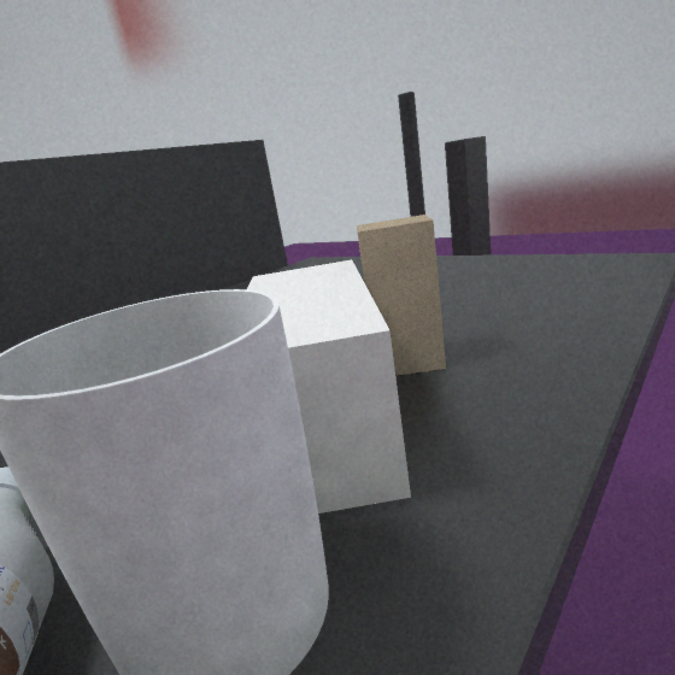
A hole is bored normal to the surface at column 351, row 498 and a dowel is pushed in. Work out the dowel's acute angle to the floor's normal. 90°
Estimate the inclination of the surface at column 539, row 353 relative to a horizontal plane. 0°
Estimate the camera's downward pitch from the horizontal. 20°
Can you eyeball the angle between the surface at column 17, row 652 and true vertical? 9°
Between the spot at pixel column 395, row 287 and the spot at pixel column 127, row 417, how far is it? 24.6 centimetres
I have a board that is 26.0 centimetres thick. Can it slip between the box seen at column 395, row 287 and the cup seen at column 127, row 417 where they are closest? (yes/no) No
